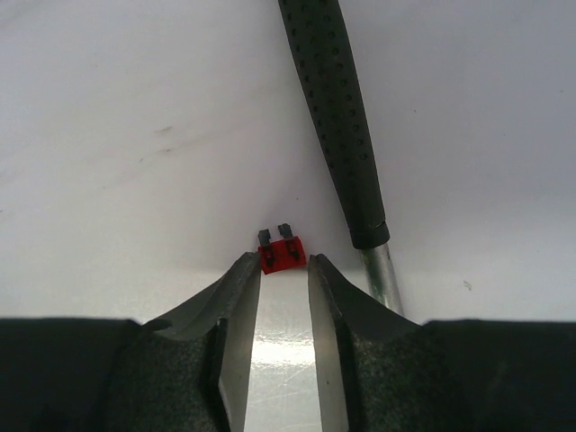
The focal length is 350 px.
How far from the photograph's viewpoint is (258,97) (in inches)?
5.31

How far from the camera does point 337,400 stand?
7.1cm

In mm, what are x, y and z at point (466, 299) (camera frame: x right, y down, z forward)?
(78, 36, 156)

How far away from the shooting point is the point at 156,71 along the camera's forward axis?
13.2 centimetres

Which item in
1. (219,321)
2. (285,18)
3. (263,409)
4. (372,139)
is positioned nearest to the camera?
(219,321)

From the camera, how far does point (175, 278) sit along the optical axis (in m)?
0.15

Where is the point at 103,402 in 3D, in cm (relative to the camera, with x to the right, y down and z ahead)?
(-1.6, 1.6, 3.0)

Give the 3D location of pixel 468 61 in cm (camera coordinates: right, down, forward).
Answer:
(6.7, -5.9, 13.2)

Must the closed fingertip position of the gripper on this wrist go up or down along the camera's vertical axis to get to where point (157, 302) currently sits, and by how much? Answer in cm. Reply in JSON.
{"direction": "down", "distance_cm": 1.9}

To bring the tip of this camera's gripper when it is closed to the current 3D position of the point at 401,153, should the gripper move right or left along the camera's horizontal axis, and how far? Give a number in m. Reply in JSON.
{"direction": "right", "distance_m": 0.050}

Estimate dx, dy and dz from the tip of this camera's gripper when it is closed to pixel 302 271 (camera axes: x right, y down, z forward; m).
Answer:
(0.011, 0.005, 0.002)

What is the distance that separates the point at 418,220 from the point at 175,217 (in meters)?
0.10

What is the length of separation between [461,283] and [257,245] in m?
0.09

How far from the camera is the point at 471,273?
15.3 cm

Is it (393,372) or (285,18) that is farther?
(285,18)

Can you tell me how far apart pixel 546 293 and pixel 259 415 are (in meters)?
0.14

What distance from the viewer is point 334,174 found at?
0.13m

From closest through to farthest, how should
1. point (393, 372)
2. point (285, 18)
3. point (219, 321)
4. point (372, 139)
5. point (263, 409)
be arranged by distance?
point (393, 372), point (219, 321), point (285, 18), point (372, 139), point (263, 409)

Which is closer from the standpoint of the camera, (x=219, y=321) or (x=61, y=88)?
(x=219, y=321)

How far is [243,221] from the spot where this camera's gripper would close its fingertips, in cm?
2.2

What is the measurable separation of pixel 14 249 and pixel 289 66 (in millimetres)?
137

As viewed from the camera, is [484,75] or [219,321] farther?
[484,75]

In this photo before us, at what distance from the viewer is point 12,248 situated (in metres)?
0.15

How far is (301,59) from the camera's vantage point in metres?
0.12

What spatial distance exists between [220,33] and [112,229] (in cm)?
8.9

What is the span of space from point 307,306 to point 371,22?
0.380ft

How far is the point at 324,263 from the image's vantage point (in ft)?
0.42
